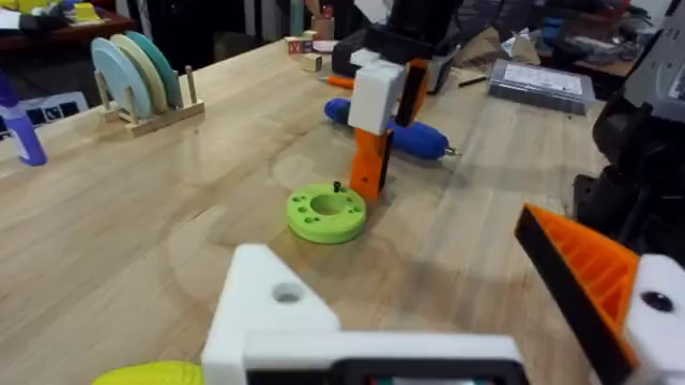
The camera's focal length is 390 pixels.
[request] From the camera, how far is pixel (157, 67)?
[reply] 54 centimeters.
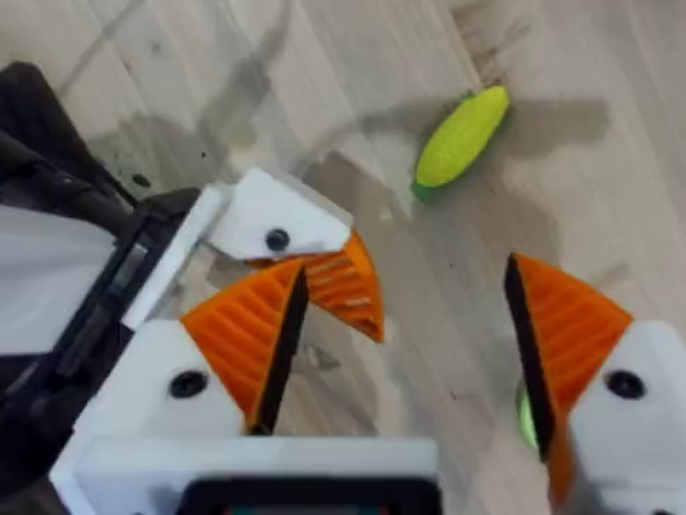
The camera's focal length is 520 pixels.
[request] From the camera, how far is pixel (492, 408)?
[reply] 43 centimeters.
